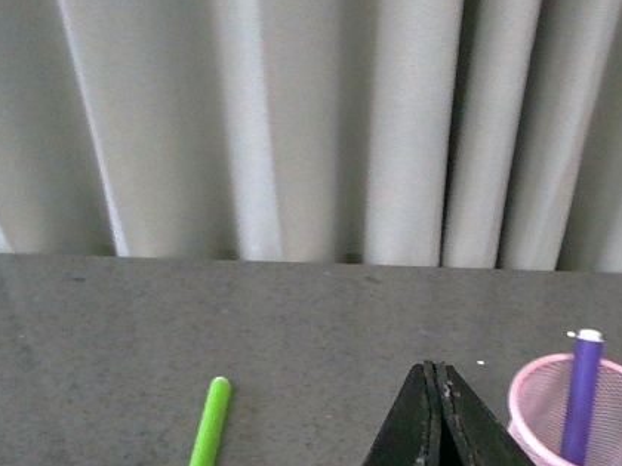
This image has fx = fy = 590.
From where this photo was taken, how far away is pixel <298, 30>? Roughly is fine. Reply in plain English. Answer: The range from the camera to pixel <298, 30> is 489 mm.
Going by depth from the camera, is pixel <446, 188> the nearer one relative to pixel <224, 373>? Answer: nope
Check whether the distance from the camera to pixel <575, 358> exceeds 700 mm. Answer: nope
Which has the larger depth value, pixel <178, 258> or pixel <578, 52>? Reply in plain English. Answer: From the camera's viewpoint, the farther of pixel <178, 258> and pixel <578, 52> is pixel <178, 258>.
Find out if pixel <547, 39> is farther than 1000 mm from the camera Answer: nope
